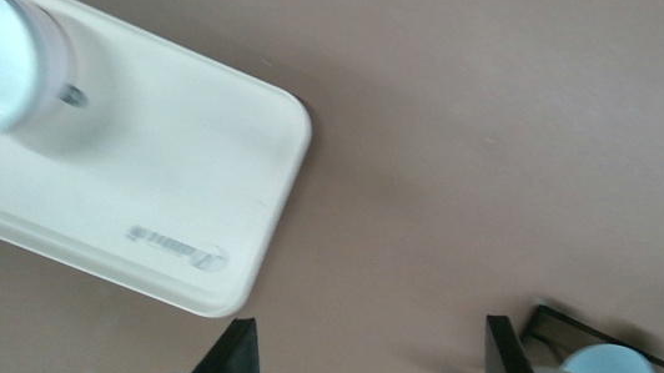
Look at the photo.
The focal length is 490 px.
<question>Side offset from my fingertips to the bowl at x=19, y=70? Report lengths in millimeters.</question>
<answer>Estimate: 270 mm to the left.</answer>
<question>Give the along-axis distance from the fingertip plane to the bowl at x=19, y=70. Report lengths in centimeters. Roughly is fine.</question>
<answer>About 19 cm along the axis.</answer>
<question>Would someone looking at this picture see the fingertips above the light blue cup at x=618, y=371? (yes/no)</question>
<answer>Yes.</answer>
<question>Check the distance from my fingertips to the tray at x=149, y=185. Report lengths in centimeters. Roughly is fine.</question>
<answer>I estimate 33 cm.</answer>
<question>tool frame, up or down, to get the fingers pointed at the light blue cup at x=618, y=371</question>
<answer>You'd move down.</answer>
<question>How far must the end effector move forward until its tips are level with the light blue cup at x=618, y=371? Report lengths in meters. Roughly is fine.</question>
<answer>Roughly 0.18 m.</answer>
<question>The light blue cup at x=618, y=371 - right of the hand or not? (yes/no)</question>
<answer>Yes.</answer>
